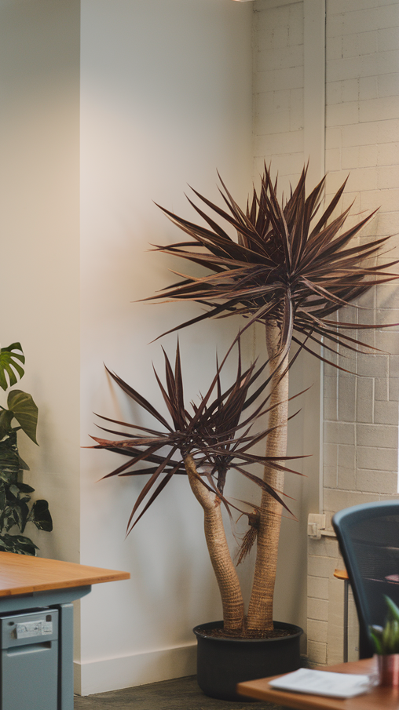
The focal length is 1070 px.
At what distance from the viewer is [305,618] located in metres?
5.50

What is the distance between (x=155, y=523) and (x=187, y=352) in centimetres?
87

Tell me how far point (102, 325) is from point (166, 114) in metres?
1.15

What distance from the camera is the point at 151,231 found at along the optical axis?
17.4 ft

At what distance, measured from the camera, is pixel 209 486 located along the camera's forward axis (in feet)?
16.9

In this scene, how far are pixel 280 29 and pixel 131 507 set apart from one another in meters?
2.62

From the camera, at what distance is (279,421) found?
5030mm

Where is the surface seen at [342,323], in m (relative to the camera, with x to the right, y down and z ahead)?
(0.66, -0.14, 4.94)

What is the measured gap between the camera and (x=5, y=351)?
201 inches

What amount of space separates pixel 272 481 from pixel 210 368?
783 millimetres

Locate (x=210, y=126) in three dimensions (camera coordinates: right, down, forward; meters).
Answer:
(0.06, -1.19, 5.61)

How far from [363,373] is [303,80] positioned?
1563 millimetres

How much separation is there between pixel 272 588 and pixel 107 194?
6.70 ft

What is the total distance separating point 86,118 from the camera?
16.6 ft

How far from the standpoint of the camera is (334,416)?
5.36 m

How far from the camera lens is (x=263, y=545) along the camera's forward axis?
200 inches

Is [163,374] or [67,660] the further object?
[163,374]

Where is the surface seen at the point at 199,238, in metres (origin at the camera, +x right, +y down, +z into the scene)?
(0.00, -0.54, 4.97)

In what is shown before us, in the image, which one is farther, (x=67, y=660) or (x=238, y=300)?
(x=238, y=300)

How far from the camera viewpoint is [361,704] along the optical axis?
2.31 meters

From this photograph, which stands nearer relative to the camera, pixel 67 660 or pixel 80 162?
pixel 67 660
